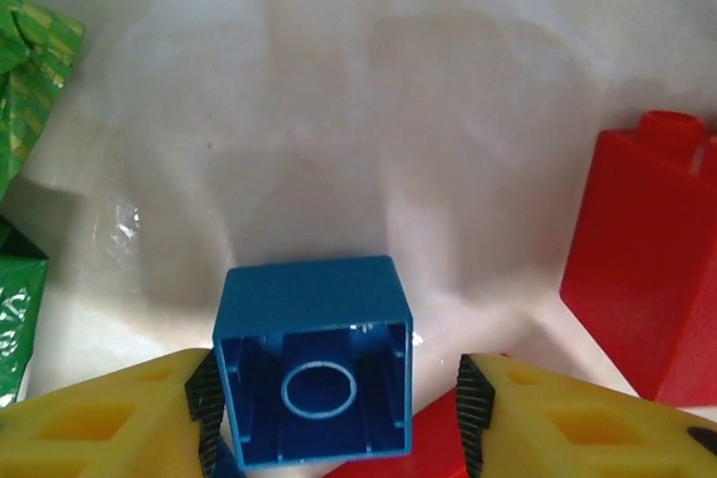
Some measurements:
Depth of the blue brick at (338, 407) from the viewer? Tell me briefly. Looking through the camera, the blue brick at (338, 407) is about 9.0 cm away.
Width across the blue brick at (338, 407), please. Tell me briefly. The blue brick at (338, 407) has a width of 3.2 cm.
